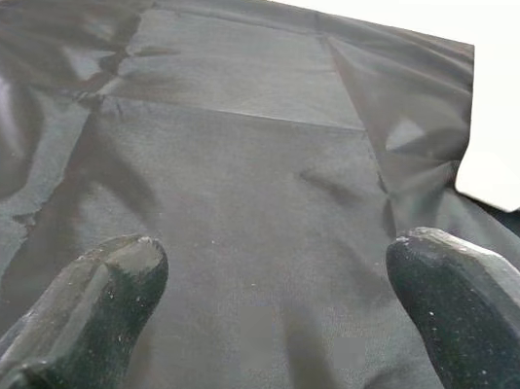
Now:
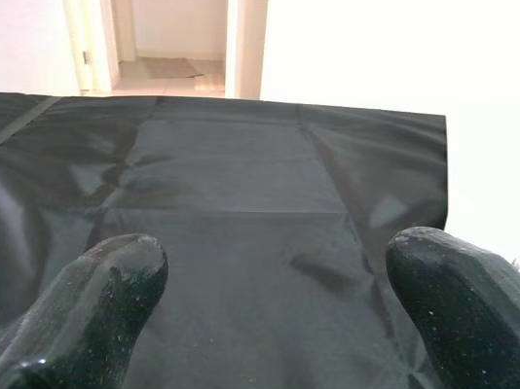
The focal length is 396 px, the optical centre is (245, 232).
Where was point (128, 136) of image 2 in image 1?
[129, 23]
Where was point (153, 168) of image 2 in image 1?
[156, 61]
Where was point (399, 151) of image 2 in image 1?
[422, 75]
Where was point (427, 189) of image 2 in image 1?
[448, 117]
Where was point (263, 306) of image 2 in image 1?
[271, 213]
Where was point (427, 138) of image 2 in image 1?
[453, 66]
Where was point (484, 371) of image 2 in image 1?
on the gripper
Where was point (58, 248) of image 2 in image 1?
[50, 132]
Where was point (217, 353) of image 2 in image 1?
[221, 254]
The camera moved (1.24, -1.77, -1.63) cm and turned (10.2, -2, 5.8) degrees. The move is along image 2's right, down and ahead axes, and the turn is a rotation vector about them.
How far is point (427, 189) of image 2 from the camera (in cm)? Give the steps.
In image 1: (448, 117)
Lens distortion: small
Corrected for the turn = (448, 117) rotated by (-10.2, 2, -5.8) degrees = (448, 169)
Disparity in x = 448 - 427 = 21 px
Pixels from centre = 448 - 245 = 203 px
Depth = (focal length × move right - pixels from centre × move ahead) / disparity = (396 × 1.24 - 203 × (-1.63)) / 21 = (491.04 - (-330.89)) / 21 = 821.93 / 21 = 39.1 cm
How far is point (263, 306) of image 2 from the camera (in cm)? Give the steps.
In image 1: (271, 213)
Lens distortion: small
Corrected for the turn = (271, 213) rotated by (-10.2, 2, -5.8) degrees = (287, 280)
Disparity in y = 280 - 306 = -26 px
Pixels from centre = 280 - 232 = 48 px
Depth = (focal length × move down - pixels from centre × move ahead) / disparity = (396 × (-1.77) - 48 × (-1.63)) / (-26) = (-700.92 - (-78.24)) / (-26) = -622.68 / (-26) = 23.9 cm
